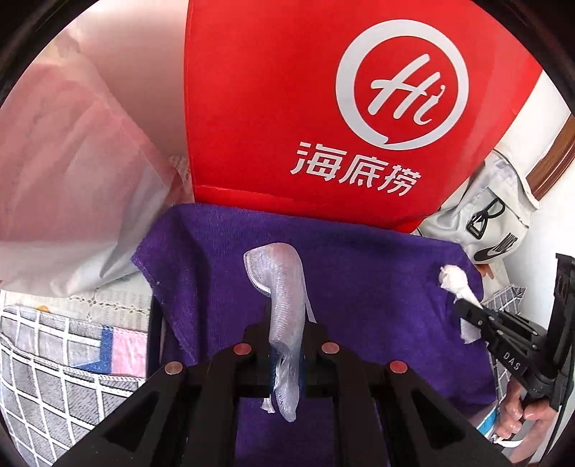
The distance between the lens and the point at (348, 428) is 4 centimeters.
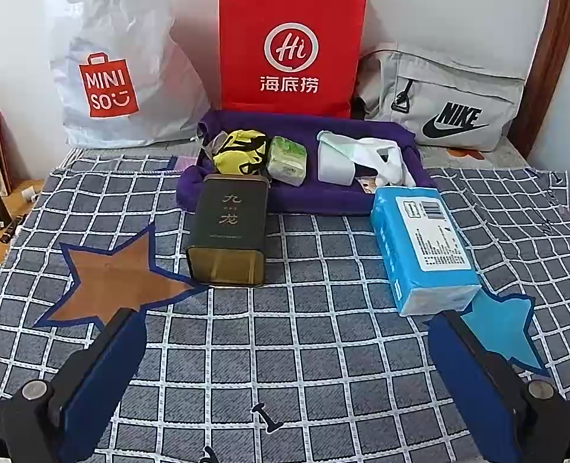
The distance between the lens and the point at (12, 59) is 56 centimeters.
